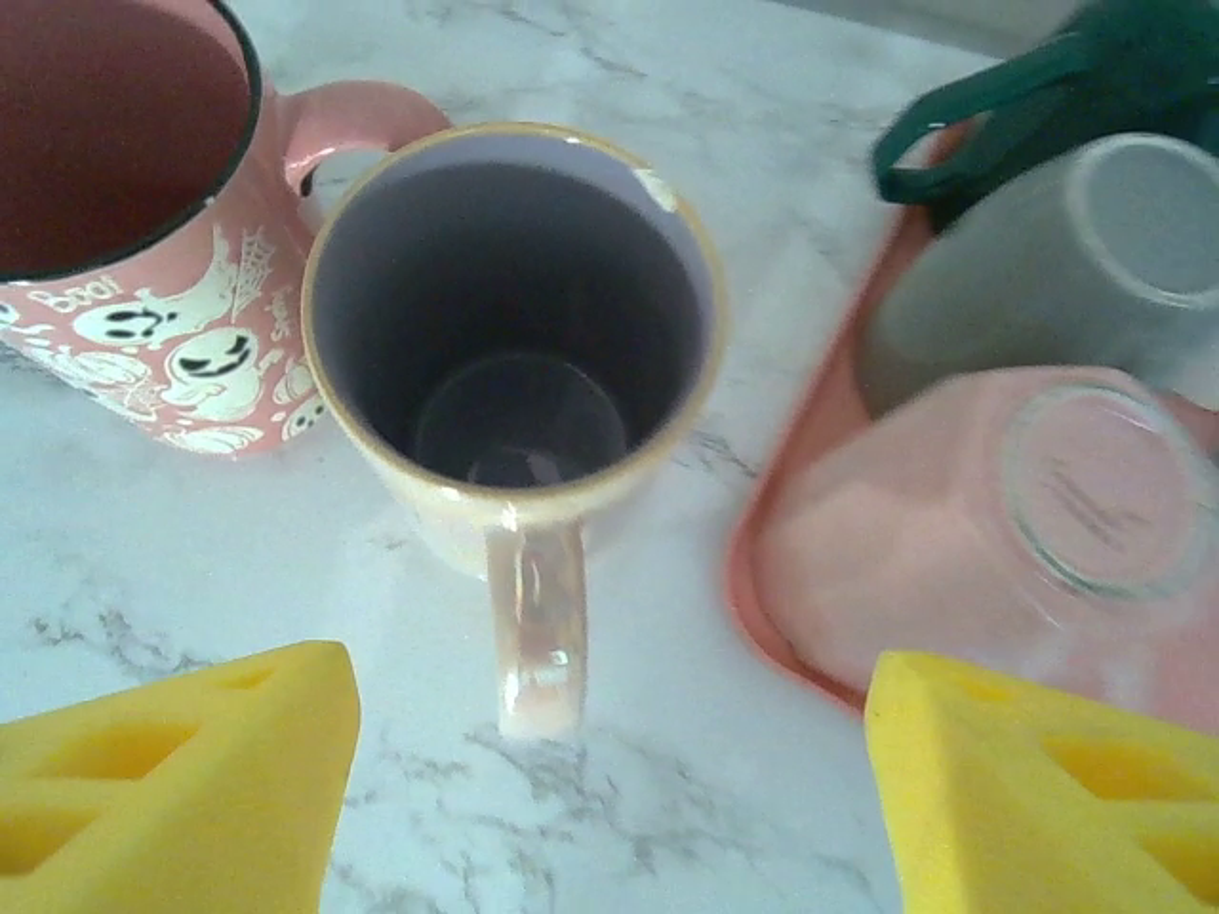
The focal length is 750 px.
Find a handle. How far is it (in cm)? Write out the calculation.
Position in the image: (536, 566)
Edge pixels: (495, 634), (586, 629)
Span in pixels = √((586 - 495)² + (634 - 629)²) = 91 px
True span ≈ 1.9 cm
Depth = focal length × true span / span in pixels = 750 × 1.9 / 91 = 15.7 cm
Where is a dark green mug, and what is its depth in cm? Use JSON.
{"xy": [1128, 65], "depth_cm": 21.6}
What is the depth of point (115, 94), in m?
0.170
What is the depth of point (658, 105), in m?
0.315
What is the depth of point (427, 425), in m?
0.257
